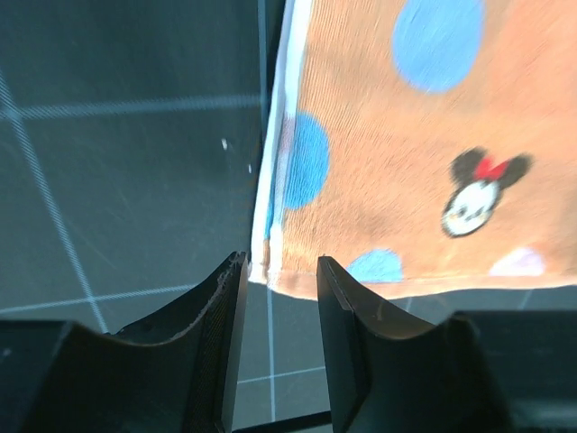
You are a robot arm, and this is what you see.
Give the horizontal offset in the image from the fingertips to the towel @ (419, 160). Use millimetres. 71 mm to the right
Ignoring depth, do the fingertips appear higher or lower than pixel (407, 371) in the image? higher
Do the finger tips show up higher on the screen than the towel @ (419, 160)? no
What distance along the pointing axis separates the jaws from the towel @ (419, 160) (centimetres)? 5.8 cm
